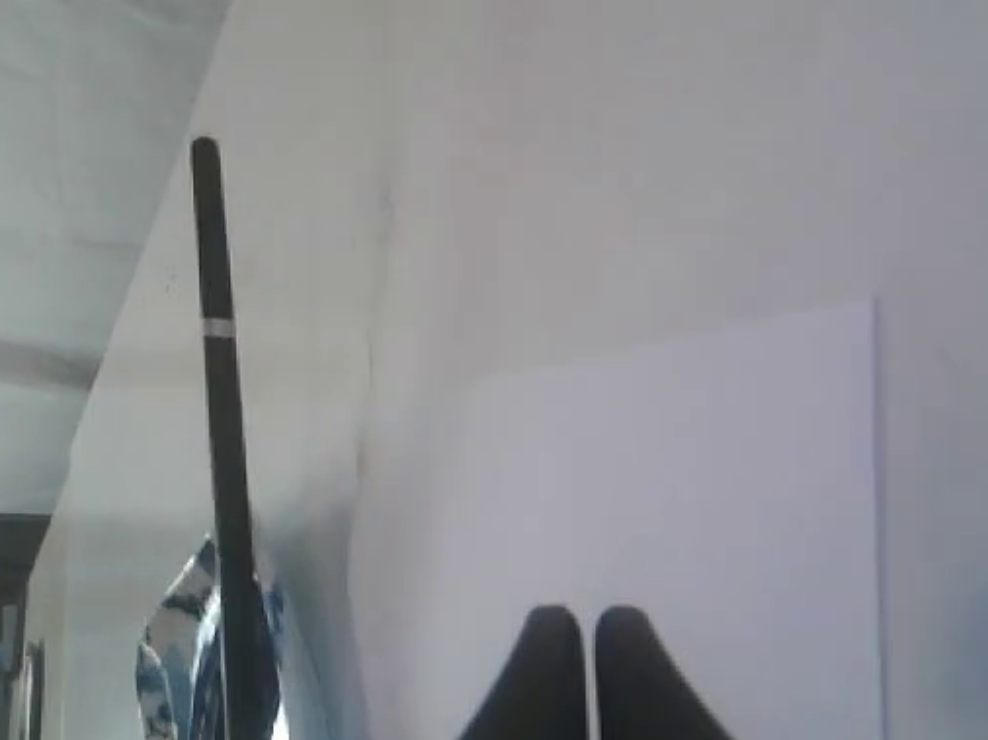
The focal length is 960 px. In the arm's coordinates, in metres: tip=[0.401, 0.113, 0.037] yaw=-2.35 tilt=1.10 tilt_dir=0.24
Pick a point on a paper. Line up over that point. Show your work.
Paper: pixel (727, 491)
Where the gripper would land: (805, 682)
Offset right in the image ≈ -0.017 m
Offset up in the image ≈ 0.029 m
Image right, in the arm's axes = (cos(yaw), sin(yaw)) = (cos(-2.35), sin(-2.35)) = (-0.703, -0.711)
Image up, in the arm's axes = (-sin(yaw), cos(yaw)) = (0.711, -0.703)
Move = offset right · image right + offset up · image up = -0.017 · (-0.703, -0.711) + 0.029 · (0.711, -0.703) = (0.033, -0.008) m
New position = tip + move = (0.401, 0.113) + (0.033, -0.008) = (0.434, 0.105) m
Length of the move = √(0.033² + (-0.008)²) = 0.034 m
Lined up before the move (within 0.02 m)? 0.034 ≥ 0.02, so no
